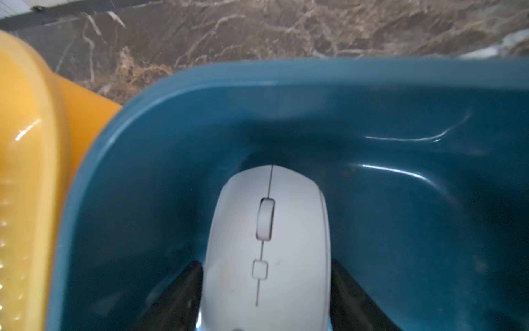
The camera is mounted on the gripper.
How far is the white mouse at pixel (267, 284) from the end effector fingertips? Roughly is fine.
roughly 1 in

